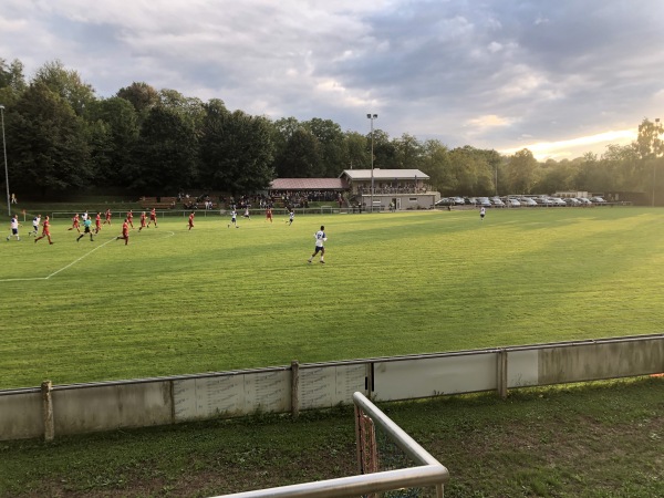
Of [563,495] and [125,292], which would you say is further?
[125,292]

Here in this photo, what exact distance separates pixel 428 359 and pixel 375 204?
6967 centimetres

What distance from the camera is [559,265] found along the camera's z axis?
19.3 meters

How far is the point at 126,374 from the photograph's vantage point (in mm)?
8461

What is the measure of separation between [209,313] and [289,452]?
23.0 ft

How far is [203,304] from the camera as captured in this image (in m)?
13.4

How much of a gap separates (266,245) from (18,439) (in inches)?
813

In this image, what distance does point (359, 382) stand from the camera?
7.18m

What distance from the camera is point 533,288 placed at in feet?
49.8

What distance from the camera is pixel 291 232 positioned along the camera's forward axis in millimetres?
34438

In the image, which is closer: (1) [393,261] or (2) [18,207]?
(1) [393,261]

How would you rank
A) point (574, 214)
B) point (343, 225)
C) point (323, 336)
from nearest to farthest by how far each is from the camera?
point (323, 336), point (343, 225), point (574, 214)

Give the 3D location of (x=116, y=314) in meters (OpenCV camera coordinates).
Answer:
(-5.65, 1.73, 12.36)

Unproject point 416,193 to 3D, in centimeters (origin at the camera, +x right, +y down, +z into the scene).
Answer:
(1419, -936, 7894)

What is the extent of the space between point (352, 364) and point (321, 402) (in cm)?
73

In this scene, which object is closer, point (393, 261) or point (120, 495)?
point (120, 495)

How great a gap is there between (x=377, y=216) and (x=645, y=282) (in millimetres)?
41720

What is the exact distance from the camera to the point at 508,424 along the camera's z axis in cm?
682

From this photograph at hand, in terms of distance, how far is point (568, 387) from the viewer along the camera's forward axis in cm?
801

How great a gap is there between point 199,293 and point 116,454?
8.87 metres

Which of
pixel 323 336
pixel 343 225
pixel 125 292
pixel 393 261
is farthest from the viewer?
pixel 343 225

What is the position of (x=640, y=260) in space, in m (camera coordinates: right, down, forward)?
(13.31, 0.50, 20.34)

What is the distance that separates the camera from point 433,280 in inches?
651
